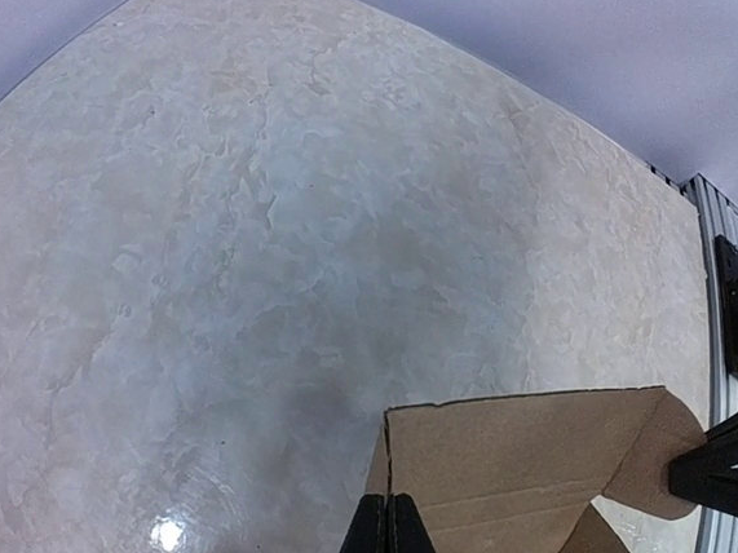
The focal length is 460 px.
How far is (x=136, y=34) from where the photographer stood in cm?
34.5

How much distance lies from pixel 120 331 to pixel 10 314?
7.7 centimetres

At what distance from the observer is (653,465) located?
5.71 inches

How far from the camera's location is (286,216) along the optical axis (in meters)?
0.30

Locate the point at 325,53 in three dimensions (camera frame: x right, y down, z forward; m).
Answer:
(-0.042, -0.210, 0.395)

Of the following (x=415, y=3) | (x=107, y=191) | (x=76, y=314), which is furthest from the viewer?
(x=415, y=3)

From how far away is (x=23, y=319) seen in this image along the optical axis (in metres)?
0.22

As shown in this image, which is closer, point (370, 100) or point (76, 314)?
point (76, 314)

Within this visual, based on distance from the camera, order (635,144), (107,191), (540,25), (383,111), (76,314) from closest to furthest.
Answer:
(76,314)
(107,191)
(383,111)
(540,25)
(635,144)

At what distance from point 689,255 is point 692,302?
2.71 inches

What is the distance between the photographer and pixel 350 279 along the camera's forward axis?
0.975ft

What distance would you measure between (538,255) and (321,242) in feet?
0.59

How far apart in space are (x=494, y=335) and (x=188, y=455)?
21.4cm

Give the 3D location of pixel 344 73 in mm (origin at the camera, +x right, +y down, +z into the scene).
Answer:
(-23, -185, 389)

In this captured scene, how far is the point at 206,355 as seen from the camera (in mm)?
249

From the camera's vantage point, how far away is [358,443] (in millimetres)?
251

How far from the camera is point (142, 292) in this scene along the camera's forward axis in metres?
0.25

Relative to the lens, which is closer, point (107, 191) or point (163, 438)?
point (163, 438)

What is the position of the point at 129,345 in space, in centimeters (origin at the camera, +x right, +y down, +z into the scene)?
(-13.8, 3.9, 23.7)

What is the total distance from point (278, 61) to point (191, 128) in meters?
0.11

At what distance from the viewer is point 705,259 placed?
0.46 meters

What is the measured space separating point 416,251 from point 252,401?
0.504ft

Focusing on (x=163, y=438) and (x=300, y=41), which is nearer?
(x=163, y=438)
